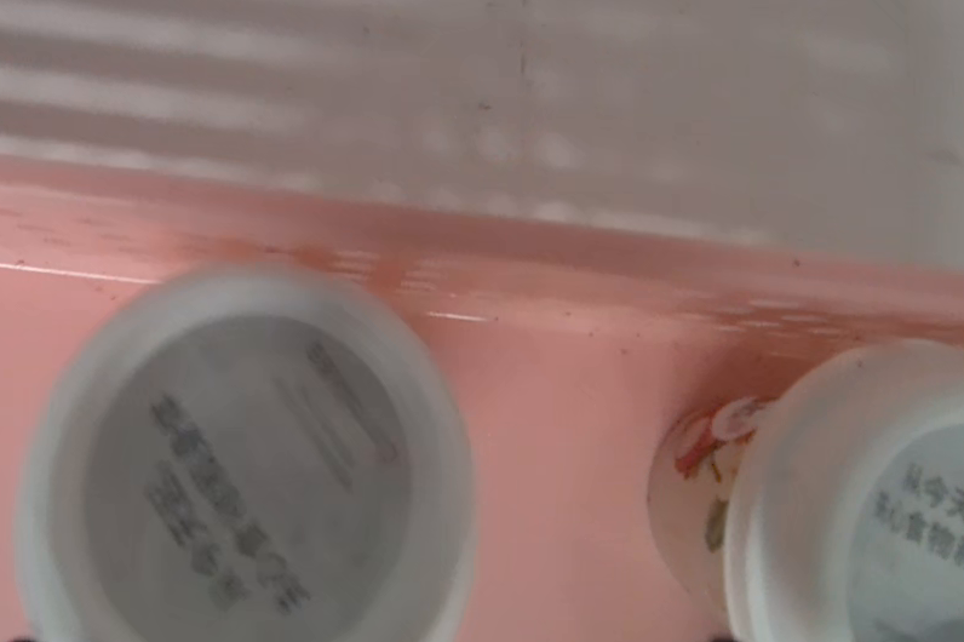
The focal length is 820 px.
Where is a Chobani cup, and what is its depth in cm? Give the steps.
Location: (245, 533)
Edges: (18, 527), (471, 527)
Size in the image = 471 - 18 = 453 px
True size ≈ 6.5 cm
Depth = focal length × true size / size in the image = 820 × 6.5 / 453 = 11.8 cm
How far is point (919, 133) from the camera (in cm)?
22.4
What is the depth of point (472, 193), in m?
0.209
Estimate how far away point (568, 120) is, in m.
0.216
